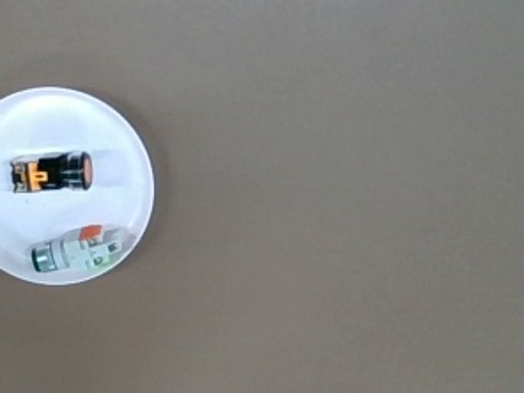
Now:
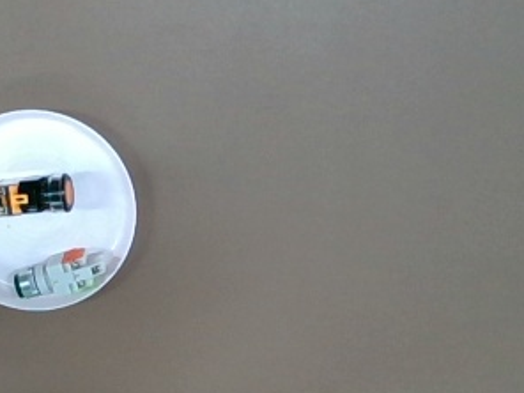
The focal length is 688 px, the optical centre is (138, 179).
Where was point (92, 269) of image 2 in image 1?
[109, 247]
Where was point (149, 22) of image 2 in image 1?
[173, 1]
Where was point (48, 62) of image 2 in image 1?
[70, 39]
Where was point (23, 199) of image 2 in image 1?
[43, 176]
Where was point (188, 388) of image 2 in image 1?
[199, 364]
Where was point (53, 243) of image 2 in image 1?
[71, 219]
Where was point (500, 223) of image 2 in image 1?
[516, 214]
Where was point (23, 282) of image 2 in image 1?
[41, 256]
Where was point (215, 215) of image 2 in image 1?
[231, 196]
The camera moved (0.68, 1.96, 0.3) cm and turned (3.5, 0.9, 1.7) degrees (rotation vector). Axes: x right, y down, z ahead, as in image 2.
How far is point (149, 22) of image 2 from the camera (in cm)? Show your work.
Match in image 1: (173, 1)
Lens distortion: small
Corrected for the turn = (173, 1) rotated by (-3.5, -0.9, -1.7) degrees = (157, 45)
Disparity in y = 45 − 22 = 23 px
Pixels from centre = 45 − 179 = -134 px
Depth = (focal length × move down − pixels from centre × move ahead) / disparity = (688 × 1.96 − (-134) × 0.3) / 23 = (1348.48 − (-40.2)) / 23 = 1388.68 / 23 = 60.4 cm
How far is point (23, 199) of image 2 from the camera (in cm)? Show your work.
Match in image 1: (43, 176)
Lens distortion: small
Corrected for the turn = (43, 176) rotated by (-3.5, -0.9, -1.7) degrees = (32, 221)
Disparity in y = 221 − 199 = 22 px
Pixels from centre = 221 − 179 = 42 px
Depth = (focal length × move down − pixels from centre × move ahead) / disparity = (688 × 1.96 − 42 × 0.3) / 22 = (1348.48 − 12.6) / 22 = 1335.88 / 22 = 60.7 cm
